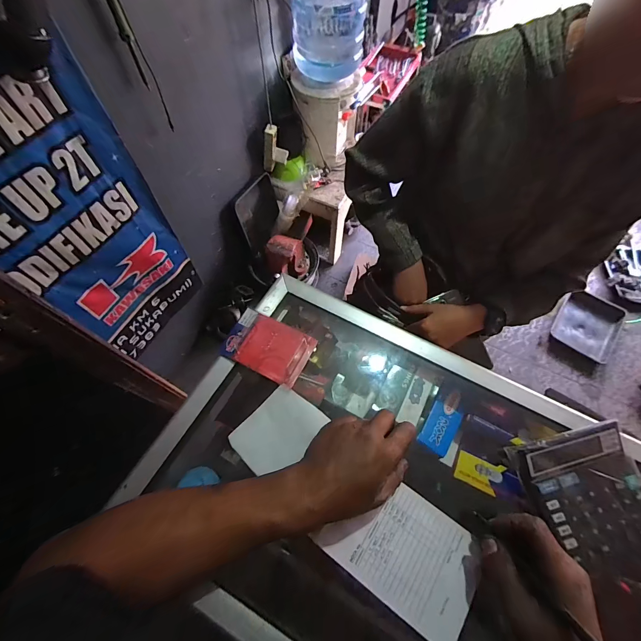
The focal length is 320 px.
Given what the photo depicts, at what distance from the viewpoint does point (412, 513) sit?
0.356m

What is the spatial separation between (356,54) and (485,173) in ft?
3.405

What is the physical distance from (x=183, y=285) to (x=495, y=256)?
109.0 cm

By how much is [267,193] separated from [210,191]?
33.6 centimetres

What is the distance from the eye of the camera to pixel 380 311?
655 millimetres

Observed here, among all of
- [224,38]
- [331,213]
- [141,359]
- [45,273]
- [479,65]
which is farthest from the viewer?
[331,213]

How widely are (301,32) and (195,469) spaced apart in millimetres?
1349

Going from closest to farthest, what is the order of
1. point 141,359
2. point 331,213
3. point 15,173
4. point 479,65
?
point 479,65 → point 15,173 → point 141,359 → point 331,213

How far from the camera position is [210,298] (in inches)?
56.31

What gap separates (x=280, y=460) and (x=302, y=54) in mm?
1355

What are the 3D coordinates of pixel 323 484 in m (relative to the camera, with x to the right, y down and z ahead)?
(0.003, 0.156, 0.306)

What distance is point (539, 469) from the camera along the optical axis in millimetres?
356

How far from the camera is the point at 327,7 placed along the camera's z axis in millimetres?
1004

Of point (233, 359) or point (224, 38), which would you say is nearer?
point (233, 359)

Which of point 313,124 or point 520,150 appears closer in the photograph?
point 520,150

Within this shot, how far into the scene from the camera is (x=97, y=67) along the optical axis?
0.683 m

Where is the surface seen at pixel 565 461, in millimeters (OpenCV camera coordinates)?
(272, 157, 355)

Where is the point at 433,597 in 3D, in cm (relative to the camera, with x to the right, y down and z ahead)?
(11.4, 27.9, 32.1)

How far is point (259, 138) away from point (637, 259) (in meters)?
1.990

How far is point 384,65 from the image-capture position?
65.44 inches

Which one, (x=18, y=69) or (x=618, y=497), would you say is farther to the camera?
(x=18, y=69)

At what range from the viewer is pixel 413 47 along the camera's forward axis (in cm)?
169.0

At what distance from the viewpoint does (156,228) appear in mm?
1008
